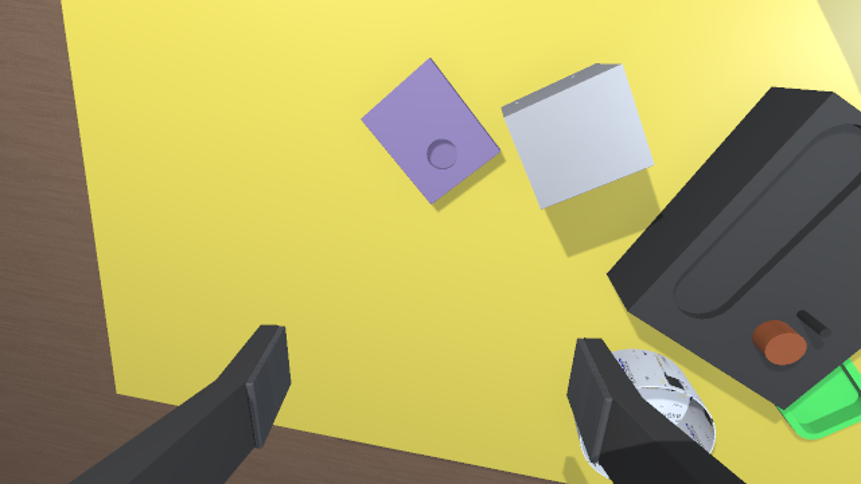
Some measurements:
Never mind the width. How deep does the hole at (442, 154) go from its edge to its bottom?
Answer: 7mm
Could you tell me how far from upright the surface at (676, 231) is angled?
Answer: 0°
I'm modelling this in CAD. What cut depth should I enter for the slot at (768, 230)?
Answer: 9mm
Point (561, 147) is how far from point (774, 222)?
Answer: 184mm
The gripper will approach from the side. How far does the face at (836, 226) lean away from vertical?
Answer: 90°
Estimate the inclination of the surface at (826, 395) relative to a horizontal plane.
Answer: 0°
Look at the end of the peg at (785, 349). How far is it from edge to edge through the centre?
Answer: 30mm
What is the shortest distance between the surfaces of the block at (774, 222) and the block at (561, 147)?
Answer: 70mm
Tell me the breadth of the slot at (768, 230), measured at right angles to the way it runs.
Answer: 52mm
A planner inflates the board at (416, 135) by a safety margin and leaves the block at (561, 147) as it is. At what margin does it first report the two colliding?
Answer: 15mm
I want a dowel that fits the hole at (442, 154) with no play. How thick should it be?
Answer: 29mm
